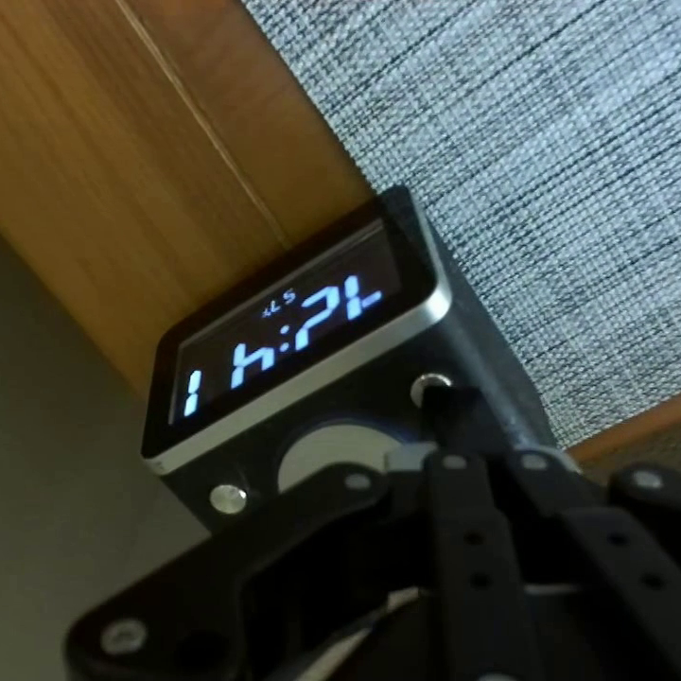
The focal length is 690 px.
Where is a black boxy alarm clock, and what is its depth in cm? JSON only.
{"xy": [300, 365], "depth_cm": 18.6}
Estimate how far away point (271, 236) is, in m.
0.229
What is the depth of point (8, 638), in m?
0.463
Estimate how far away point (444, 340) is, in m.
0.173
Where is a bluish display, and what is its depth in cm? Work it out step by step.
Pixel: (324, 296)
Opposite edges: (177, 387), (391, 255)
Span in pixels = √((391 − 177)² + (387 − 255)²) = 251 px
Real span ≈ 7.7 cm
Distance from the camera = focal length × real span / span in pixels = 690 × 7.7 / 251 = 21.2 cm
